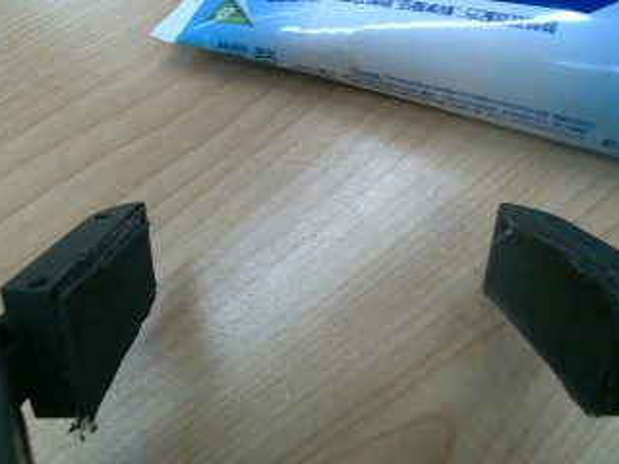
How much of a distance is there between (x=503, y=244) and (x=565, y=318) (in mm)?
20

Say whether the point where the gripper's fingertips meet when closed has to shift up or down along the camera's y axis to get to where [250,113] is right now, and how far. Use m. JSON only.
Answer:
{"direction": "up", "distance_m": 0.040}

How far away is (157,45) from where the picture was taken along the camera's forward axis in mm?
143

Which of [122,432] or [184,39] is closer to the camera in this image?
[122,432]

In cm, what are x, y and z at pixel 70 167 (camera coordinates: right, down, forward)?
(-7.3, -2.0, 12.6)

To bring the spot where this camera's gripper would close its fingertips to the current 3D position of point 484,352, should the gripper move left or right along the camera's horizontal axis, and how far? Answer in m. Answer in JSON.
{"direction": "right", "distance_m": 0.038}

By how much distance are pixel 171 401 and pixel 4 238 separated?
68 millimetres

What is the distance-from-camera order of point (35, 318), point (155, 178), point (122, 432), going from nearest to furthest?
point (35, 318) < point (122, 432) < point (155, 178)

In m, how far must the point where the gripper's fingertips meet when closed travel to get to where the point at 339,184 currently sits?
0.020

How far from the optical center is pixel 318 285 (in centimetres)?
11.3

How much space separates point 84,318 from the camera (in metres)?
0.067

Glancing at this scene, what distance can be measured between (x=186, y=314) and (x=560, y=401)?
0.313ft

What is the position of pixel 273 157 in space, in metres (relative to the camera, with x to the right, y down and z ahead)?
(-0.011, -0.023, 0.127)

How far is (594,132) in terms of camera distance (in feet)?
0.369

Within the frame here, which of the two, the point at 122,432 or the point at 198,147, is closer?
the point at 122,432

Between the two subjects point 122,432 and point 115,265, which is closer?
point 115,265

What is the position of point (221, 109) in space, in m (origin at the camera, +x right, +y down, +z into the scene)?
(-0.028, -0.039, 0.134)

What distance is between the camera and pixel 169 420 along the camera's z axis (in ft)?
0.330

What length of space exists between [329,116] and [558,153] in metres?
0.070

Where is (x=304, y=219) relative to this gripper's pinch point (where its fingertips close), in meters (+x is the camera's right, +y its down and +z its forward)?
(-0.007, -0.006, 0.008)

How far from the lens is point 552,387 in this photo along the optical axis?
4.11 inches

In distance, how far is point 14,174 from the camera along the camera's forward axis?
0.125 m

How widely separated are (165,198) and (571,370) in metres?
0.106

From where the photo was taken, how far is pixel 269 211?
121 millimetres

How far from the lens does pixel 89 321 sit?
0.068 m

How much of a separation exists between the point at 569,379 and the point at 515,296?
0.061 feet

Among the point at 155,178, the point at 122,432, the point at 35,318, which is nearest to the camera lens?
the point at 35,318
